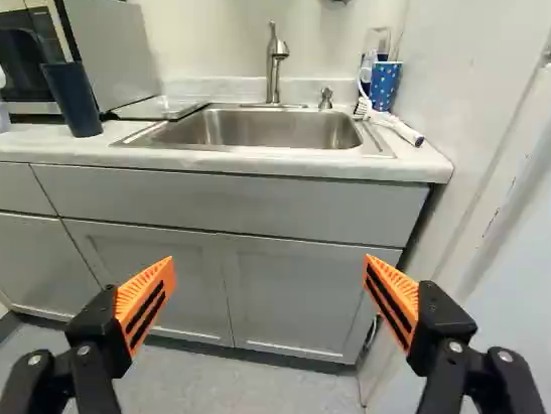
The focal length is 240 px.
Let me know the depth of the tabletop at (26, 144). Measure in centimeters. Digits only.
56.5

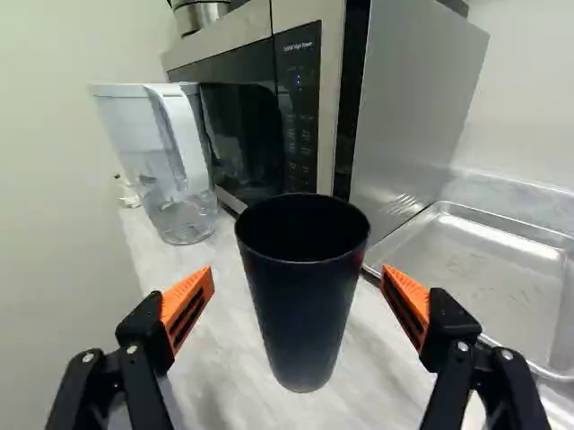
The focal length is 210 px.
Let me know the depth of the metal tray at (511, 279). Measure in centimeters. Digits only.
30.8

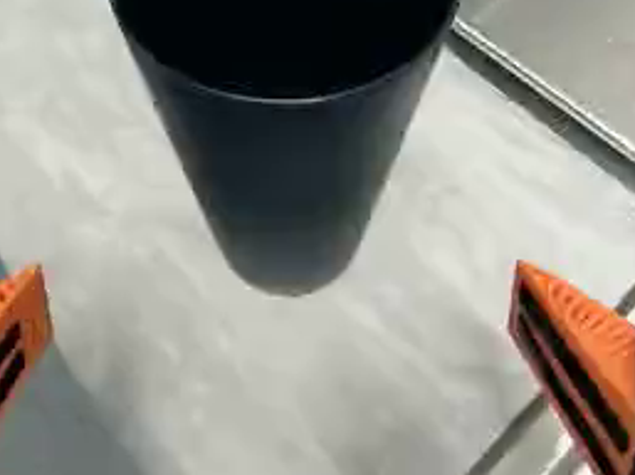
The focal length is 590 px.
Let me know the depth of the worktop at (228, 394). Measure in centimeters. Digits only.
26.5

